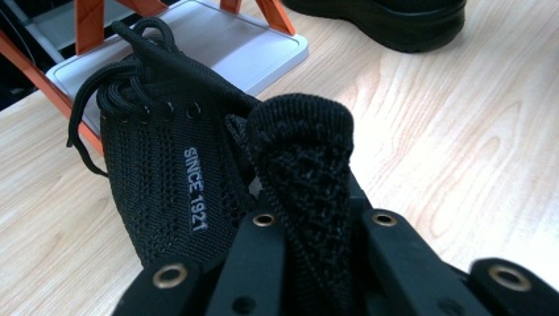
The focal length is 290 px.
Q: How much larger is the depth of point column 63, row 32 than that of the knit fabric seen at column 299, row 152 in inches? Leave out the unit.
A: 50.2
Q: How much larger is the depth of point column 45, row 199 than that of point column 477, row 158 in inches? Leave out the unit.
A: 1.5
Q: How much larger is the depth of point column 294, row 65 than that of point column 504, row 170 in inches? Leave out the unit.
A: 4.2
Q: How much larger is the depth of point column 385, row 142 than that of point column 480, row 187 in inches? Leave out the unit.
A: 1.4
Q: Between point column 477, row 158 and point column 480, row 187, what's the distance in inches? Leave out the unit.
A: 1.0
